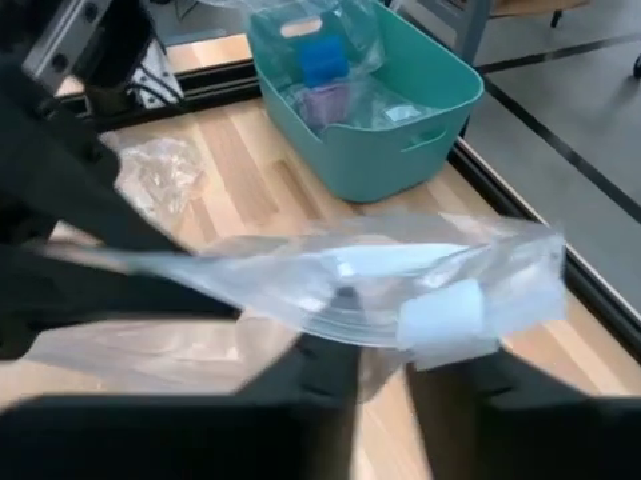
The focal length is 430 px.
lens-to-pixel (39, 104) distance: 11 centimeters
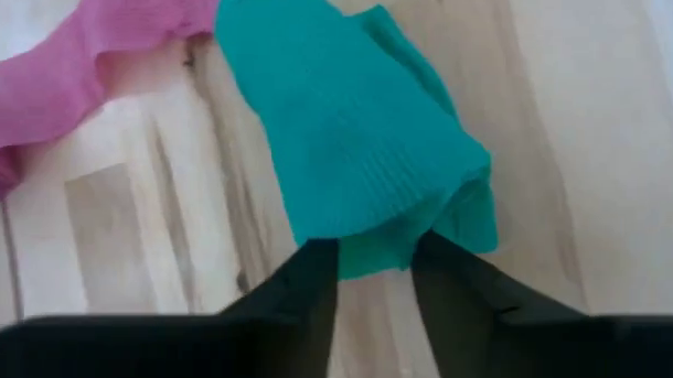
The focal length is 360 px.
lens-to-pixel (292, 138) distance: 11 centimeters
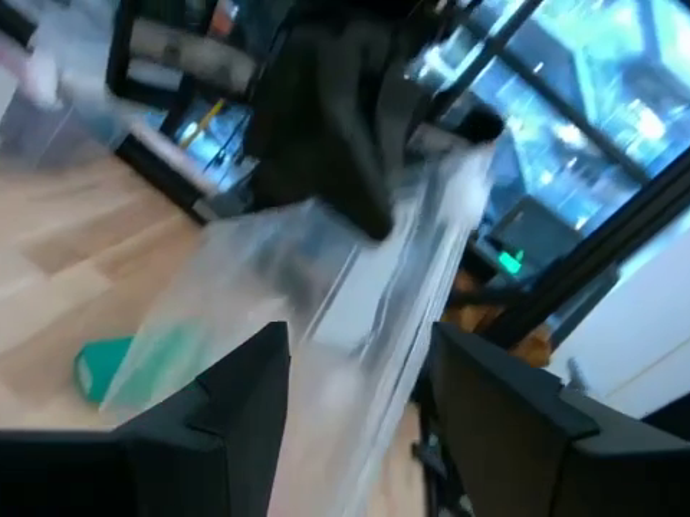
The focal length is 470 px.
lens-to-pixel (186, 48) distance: 20 centimeters
